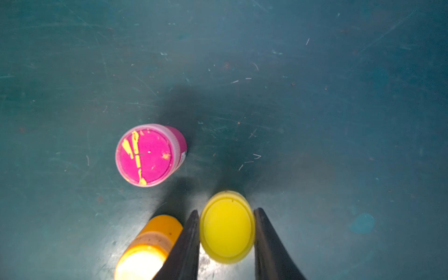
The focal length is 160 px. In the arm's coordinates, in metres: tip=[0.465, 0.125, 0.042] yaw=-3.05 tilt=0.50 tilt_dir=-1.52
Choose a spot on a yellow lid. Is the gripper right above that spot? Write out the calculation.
Yellow lid: at (226, 227)
Where the gripper would land: (224, 221)
Gap right in the picture ≈ 0.000 m
Gap up in the picture ≈ 0.001 m
Picture right, in the arm's axes = (cos(yaw), sin(yaw)) = (cos(-3.05), sin(-3.05)) = (-0.996, -0.091)
Picture up, in the arm's axes = (-sin(yaw), cos(yaw)) = (0.091, -0.996)
Move = gap right · picture right + gap up · picture up = 0.000 · (-0.996, -0.091) + 0.001 · (0.091, -0.996) = (0.000, -0.001) m
New position = tip + move = (0.465, 0.125) + (0.000, -0.001) = (0.465, 0.124) m
Length of the move = √(0.000² + (-0.001)²) = 0.001 m
Lined up (within 0.02 m)? 0.001 < 0.02, so yes
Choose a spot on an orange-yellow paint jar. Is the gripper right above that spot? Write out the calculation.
Orange-yellow paint jar: at (150, 242)
Where the gripper would land: (224, 221)
Gap right in the picture ≈ -0.044 m
Gap up in the picture ≈ -0.011 m
Picture right, in the arm's axes = (cos(yaw), sin(yaw)) = (cos(-3.05), sin(-3.05)) = (-0.996, -0.091)
Picture up, in the arm's axes = (-sin(yaw), cos(yaw)) = (0.091, -0.996)
Move = gap right · picture right + gap up · picture up = -0.044 · (-0.996, -0.091) + (-0.011) · (0.091, -0.996) = (0.043, 0.015) m
New position = tip + move = (0.465, 0.125) + (0.043, 0.015) = (0.508, 0.140) m
Length of the move = √(0.043² + 0.015²) = 0.046 m
Lined up (within 0.02 m)? 0.046 ≥ 0.02, so no
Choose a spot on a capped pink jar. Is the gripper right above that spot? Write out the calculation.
Capped pink jar: at (147, 155)
Where the gripper would land: (224, 221)
Gap right in the picture ≈ -0.045 m
Gap up in the picture ≈ 0.037 m
Picture right, in the arm's axes = (cos(yaw), sin(yaw)) = (cos(-3.05), sin(-3.05)) = (-0.996, -0.091)
Picture up, in the arm's axes = (-sin(yaw), cos(yaw)) = (0.091, -0.996)
Move = gap right · picture right + gap up · picture up = -0.045 · (-0.996, -0.091) + 0.037 · (0.091, -0.996) = (0.048, -0.033) m
New position = tip + move = (0.465, 0.125) + (0.048, -0.033) = (0.513, 0.092) m
Length of the move = √(0.048² + (-0.033)²) = 0.058 m
Lined up (within 0.02 m)? 0.058 ≥ 0.02, so no
